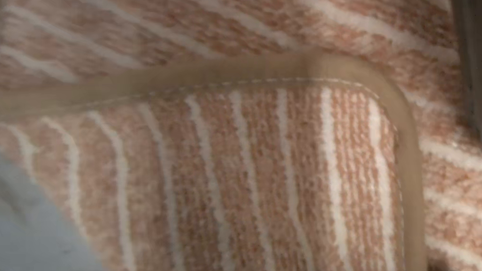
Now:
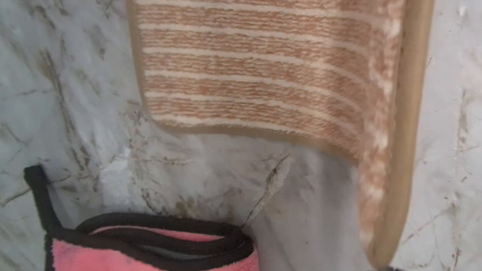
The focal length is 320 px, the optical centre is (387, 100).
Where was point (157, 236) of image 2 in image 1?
out of view
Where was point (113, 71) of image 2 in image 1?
out of view
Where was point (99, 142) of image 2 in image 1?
out of view
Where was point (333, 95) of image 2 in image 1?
out of view
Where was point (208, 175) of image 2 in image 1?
out of view
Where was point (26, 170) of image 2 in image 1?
out of view
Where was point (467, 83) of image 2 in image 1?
out of view
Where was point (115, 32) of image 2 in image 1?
out of view
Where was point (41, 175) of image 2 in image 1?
out of view
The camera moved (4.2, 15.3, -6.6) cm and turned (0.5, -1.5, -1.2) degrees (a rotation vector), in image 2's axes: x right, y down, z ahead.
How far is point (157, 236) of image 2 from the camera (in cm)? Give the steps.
Match in image 1: out of view, so can't triangulate
Estimated depth ≈ 19.9 cm
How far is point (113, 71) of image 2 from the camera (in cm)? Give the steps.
Match in image 1: out of view, so can't triangulate
Estimated depth ≈ 20.2 cm
